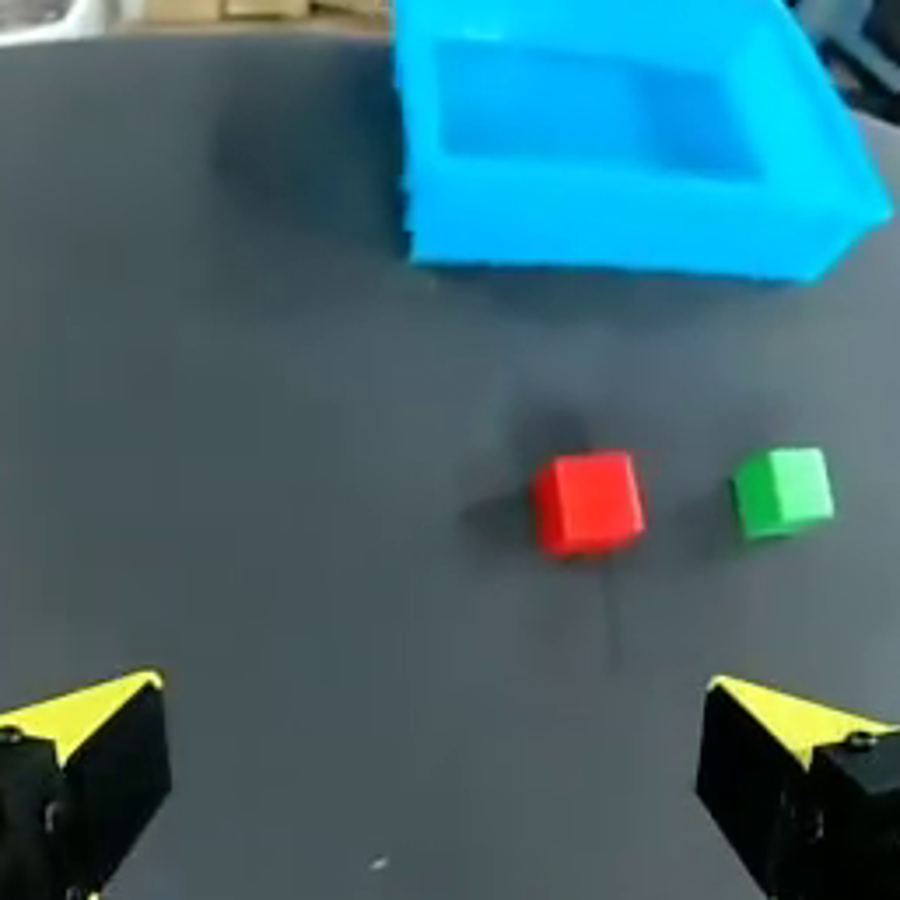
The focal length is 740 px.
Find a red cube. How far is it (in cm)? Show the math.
Location: (586, 495)
Edge pixels: (582, 457), (594, 551)
Size in pixels = √((594 − 582)² + (551 − 457)²) = 95 px
Real size ≈ 3.5 cm
Distance = focal length × real size ÷ size in pixels = 740 × 3.5 ÷ 95 = 27.3 cm
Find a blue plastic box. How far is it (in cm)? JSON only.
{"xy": [607, 110], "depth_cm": 37.8}
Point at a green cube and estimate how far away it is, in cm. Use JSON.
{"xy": [779, 485], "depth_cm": 27.9}
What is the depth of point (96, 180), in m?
0.312
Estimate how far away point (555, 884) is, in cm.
23.4
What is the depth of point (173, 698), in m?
0.235
